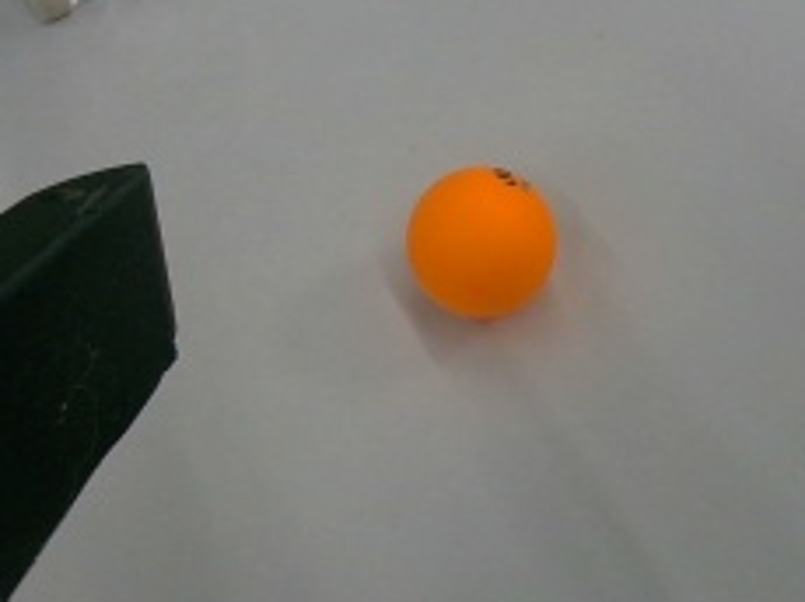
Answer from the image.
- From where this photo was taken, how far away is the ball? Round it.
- I'd estimate 19 cm.
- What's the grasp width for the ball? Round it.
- Probably around 4 cm.
